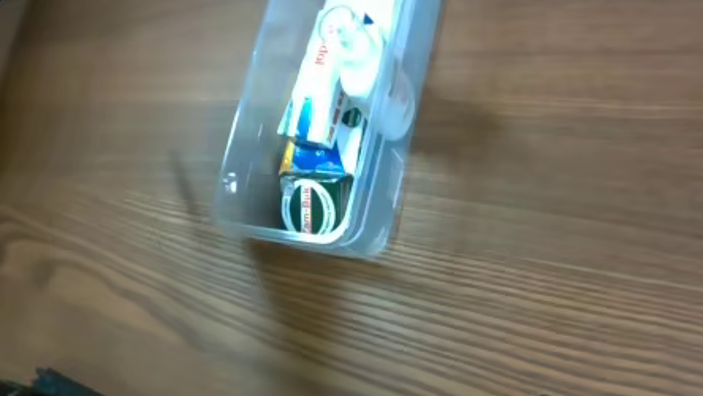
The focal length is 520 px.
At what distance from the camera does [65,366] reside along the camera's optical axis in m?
0.570

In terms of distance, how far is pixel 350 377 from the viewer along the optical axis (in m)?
0.427

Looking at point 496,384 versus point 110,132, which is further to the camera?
point 110,132

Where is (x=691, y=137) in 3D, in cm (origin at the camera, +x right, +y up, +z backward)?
(23.6, 4.2, -38.6)

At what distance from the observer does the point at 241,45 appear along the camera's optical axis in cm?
61.4

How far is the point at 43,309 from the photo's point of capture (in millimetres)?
619

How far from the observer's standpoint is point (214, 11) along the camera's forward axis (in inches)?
25.82

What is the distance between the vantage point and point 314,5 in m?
0.516

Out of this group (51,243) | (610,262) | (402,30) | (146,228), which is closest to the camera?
(610,262)

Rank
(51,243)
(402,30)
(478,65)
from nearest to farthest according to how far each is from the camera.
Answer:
(402,30)
(478,65)
(51,243)

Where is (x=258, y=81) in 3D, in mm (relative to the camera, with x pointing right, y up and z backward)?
(-84, 104, -462)

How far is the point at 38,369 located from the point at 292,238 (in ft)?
1.364

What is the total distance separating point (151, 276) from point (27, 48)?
0.568 metres

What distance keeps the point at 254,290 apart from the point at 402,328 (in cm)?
15.6

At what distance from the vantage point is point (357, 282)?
0.453 m

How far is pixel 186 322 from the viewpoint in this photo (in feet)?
1.695

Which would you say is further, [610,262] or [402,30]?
[402,30]

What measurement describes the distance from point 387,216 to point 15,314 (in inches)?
21.27

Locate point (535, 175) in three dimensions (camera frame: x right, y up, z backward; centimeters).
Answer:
(14.3, 1.7, -42.1)

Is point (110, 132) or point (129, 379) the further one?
point (110, 132)

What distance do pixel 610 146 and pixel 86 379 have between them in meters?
0.573

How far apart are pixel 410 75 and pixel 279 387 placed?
0.299 meters

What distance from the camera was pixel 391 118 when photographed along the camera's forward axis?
43.0 centimetres
